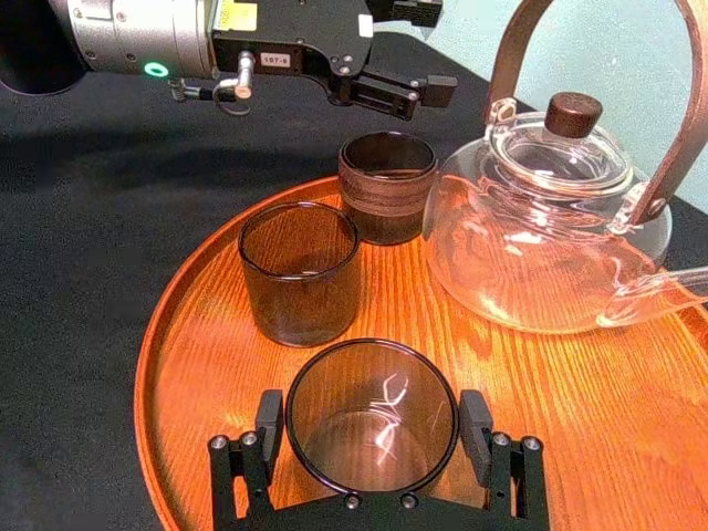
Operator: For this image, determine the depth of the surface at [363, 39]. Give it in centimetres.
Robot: 26.6 cm
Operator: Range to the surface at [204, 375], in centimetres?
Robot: 23.9 cm
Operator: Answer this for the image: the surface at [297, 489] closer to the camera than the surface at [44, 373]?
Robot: Yes
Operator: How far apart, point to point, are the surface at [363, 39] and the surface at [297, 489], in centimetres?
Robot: 25.2 cm
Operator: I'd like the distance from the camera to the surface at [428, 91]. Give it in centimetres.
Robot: 26.2 cm
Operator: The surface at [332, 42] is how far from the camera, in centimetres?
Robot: 26.4 cm
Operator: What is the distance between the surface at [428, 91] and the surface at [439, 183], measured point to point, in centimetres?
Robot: 5.5 cm
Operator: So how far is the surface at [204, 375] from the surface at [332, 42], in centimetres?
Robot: 21.0 cm
